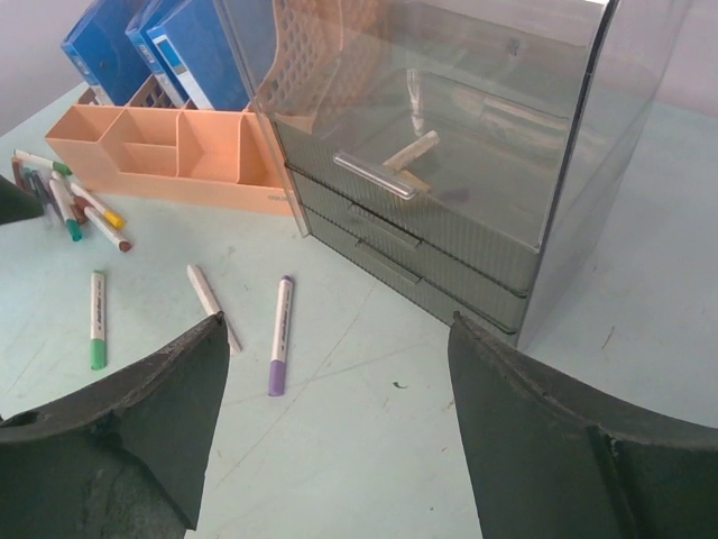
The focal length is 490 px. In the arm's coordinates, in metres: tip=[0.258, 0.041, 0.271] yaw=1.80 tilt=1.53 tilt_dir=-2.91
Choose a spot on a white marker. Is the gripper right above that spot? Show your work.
White marker: at (99, 345)
Where the gripper would land: (396, 499)
Gap right in the image ≈ -0.286 m
Gap up in the image ≈ 0.152 m
Image right, in the arm's axes = (cos(yaw), sin(yaw)) = (cos(1.80), sin(1.80)) = (-0.227, 0.974)
Image up, in the arm's axes = (-sin(yaw), cos(yaw)) = (-0.974, -0.227)
Move = gap right * image right + gap up * image up = -0.286 * (-0.227, 0.974) + 0.152 * (-0.974, -0.227) = (-0.083, -0.313) m
Goal = tip + move = (0.258, 0.041) + (-0.083, -0.313) = (0.175, -0.272) m
Length of the move = sqrt((-0.083)^2 + (-0.313)^2) = 0.324 m
Lined up (within 0.02 m)? 0.324 >= 0.02, so no
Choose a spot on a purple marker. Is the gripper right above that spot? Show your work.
Purple marker: at (281, 331)
Where the gripper would land: (396, 499)
Gap right in the image ≈ -0.096 m
Gap up in the image ≈ 0.146 m
Image right, in the arm's axes = (cos(yaw), sin(yaw)) = (cos(1.80), sin(1.80)) = (-0.227, 0.974)
Image up, in the arm's axes = (-sin(yaw), cos(yaw)) = (-0.974, -0.227)
Move = gap right * image right + gap up * image up = -0.096 * (-0.227, 0.974) + 0.146 * (-0.974, -0.227) = (-0.120, -0.127) m
Goal = tip + move = (0.258, 0.041) + (-0.120, -0.127) = (0.138, -0.086) m
Length of the move = sqrt((-0.120)^2 + (-0.127)^2) = 0.175 m
Lined up (within 0.02 m)? 0.175 >= 0.02, so no
